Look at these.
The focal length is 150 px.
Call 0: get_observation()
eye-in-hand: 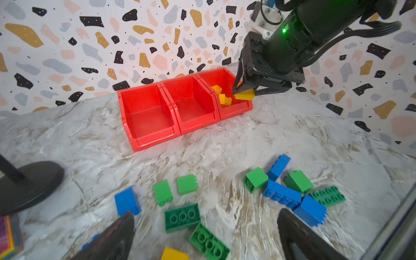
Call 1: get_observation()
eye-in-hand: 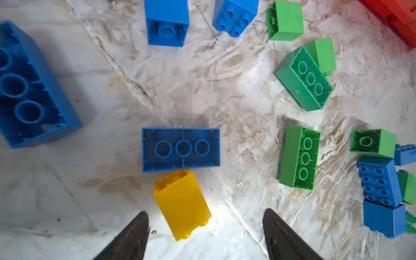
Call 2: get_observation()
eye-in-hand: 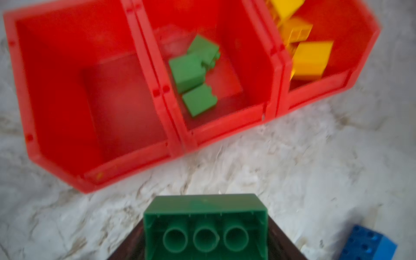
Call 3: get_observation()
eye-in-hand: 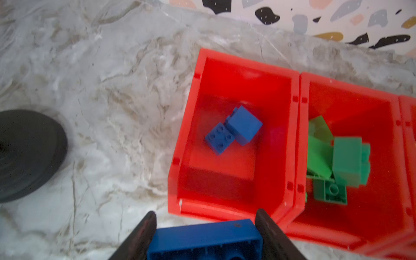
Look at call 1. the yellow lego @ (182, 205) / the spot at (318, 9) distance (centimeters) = 28.8
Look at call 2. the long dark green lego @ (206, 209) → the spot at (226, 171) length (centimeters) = 13.5
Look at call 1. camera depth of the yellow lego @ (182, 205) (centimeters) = 11.0
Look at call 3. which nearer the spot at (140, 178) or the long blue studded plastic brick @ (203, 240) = long blue studded plastic brick @ (203, 240)
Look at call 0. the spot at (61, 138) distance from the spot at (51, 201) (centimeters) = 17.6
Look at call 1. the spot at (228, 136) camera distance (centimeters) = 15.6
